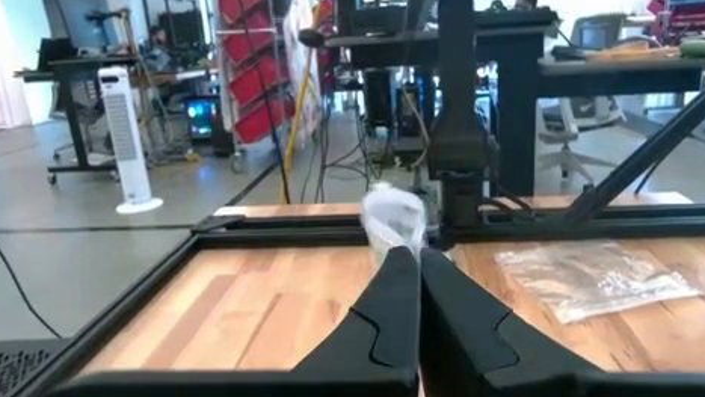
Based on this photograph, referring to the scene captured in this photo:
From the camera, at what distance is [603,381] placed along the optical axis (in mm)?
34

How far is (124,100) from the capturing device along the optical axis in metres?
3.101

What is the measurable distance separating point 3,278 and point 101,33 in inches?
84.43

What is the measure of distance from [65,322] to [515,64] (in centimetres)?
192.0

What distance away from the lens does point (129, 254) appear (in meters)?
2.553

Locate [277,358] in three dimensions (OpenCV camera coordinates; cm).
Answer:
(-6.6, 14.2, 43.8)

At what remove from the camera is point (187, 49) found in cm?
451.1

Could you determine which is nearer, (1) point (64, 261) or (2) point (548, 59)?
(2) point (548, 59)

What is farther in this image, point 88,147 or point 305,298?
point 88,147

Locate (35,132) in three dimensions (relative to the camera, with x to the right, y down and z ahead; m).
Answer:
(-3.469, -0.729, 5.444)

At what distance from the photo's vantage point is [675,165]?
3.261 m

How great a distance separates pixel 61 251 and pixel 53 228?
0.435m

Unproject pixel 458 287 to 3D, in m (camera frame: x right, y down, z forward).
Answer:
(0.018, 0.015, 0.081)

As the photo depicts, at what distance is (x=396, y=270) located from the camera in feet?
0.296

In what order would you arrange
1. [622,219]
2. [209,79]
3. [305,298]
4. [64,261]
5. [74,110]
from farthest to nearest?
[209,79]
[74,110]
[64,261]
[622,219]
[305,298]

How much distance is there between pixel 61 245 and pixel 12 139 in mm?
3723

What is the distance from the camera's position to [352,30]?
1.049 meters

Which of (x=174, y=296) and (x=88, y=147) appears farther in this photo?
(x=88, y=147)

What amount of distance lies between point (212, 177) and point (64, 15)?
1.530 metres

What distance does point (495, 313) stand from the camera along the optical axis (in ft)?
0.234

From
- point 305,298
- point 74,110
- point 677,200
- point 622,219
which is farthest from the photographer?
point 74,110

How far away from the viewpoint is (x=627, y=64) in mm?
933

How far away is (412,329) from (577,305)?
0.466 m
